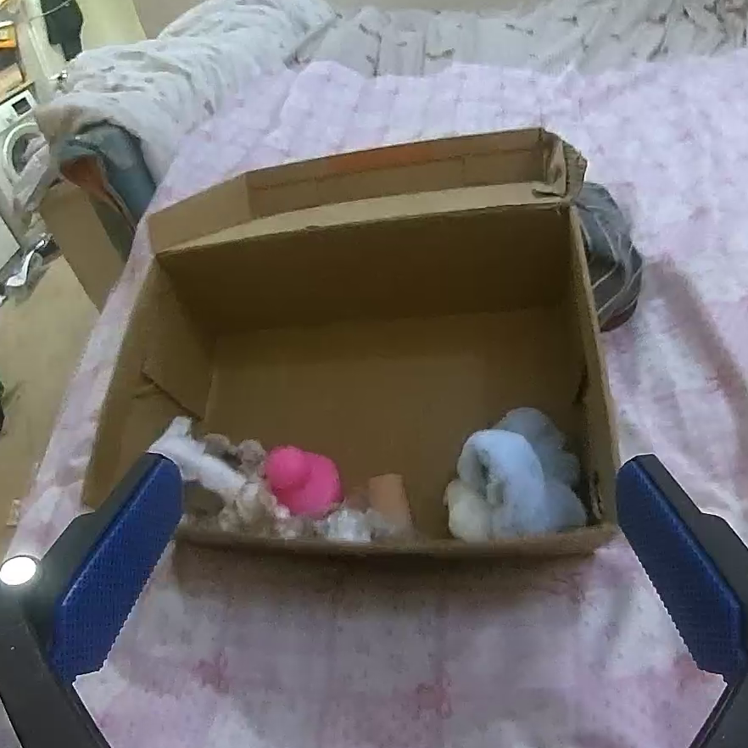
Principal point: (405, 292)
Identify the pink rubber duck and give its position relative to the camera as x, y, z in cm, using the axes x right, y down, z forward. (-6.0, 10.6, 30.7)
